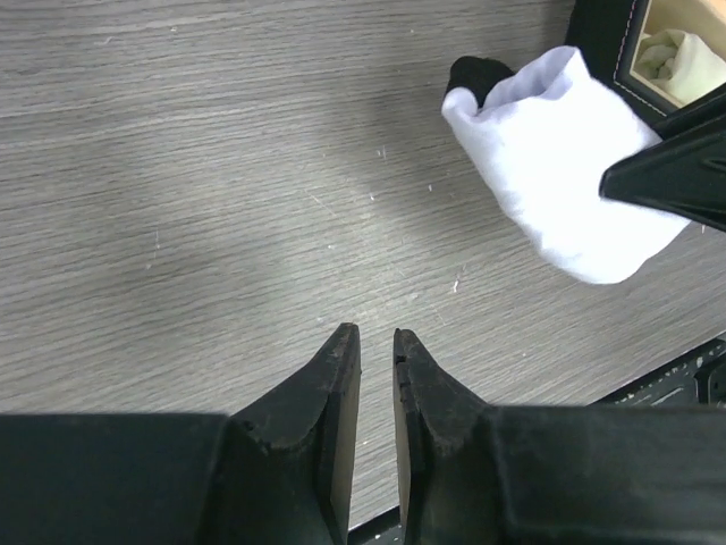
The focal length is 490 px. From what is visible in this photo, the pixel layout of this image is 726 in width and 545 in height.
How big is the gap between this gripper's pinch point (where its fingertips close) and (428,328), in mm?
127

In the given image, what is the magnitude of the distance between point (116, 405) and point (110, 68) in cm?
13.7

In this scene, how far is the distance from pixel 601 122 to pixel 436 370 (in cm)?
12.5

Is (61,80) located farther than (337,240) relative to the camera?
No

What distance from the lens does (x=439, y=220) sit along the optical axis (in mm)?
266

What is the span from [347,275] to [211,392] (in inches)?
3.31

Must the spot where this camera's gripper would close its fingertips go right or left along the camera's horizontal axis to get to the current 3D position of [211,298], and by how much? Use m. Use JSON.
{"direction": "left", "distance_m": 0.071}

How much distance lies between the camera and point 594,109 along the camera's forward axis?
171 mm

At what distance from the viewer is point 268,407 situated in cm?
8.5

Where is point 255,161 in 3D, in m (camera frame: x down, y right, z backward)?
(-0.049, -0.048, -0.221)

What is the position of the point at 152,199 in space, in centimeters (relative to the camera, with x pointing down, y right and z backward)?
(-3.0, -8.7, -20.6)

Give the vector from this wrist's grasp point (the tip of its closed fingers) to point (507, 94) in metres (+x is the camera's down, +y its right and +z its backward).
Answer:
(-0.084, 0.050, -0.029)

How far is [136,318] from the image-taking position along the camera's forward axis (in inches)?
8.22

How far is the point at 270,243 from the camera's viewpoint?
0.229 meters

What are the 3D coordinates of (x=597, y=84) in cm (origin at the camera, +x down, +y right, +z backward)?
(-6.7, 8.3, -17.0)

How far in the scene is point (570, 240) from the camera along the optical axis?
20.3cm

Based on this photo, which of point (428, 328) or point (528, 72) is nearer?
point (528, 72)

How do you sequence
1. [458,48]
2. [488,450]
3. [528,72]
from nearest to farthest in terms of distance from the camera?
[488,450] → [528,72] → [458,48]

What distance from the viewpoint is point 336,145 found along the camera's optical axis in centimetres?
23.6

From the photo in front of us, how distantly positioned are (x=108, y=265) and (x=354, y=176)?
116 mm

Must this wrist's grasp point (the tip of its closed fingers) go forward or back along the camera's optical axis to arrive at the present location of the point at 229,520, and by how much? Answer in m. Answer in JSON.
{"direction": "back", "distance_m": 0.111}

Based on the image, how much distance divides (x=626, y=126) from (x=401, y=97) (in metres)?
0.109

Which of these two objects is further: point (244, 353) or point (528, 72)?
point (244, 353)

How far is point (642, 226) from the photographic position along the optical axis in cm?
19.8

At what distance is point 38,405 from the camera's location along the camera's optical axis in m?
0.198

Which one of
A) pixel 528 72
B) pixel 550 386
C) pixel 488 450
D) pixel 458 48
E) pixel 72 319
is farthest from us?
pixel 550 386

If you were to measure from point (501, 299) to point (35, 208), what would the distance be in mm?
235
